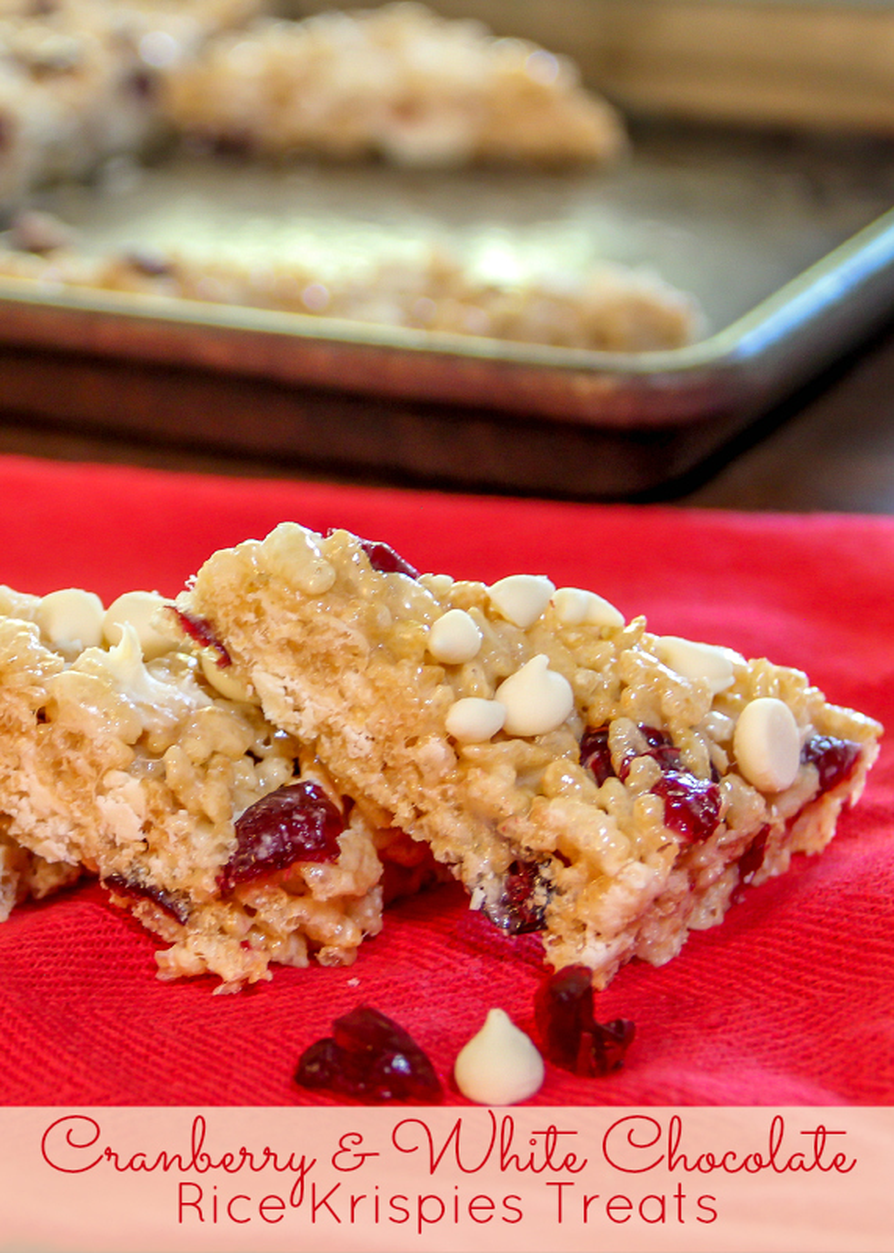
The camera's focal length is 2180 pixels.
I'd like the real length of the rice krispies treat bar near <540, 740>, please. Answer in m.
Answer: Around 0.080 m long.
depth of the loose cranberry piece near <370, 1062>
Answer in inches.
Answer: It's roughly 9.1 in from the lens.
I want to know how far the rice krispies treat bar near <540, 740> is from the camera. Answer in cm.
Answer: Roughly 25.6 cm.
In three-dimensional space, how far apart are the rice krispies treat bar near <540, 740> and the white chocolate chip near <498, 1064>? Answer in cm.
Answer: Just about 4.1 cm.
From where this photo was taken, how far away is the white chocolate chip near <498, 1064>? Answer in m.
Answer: The depth is 0.231 m.
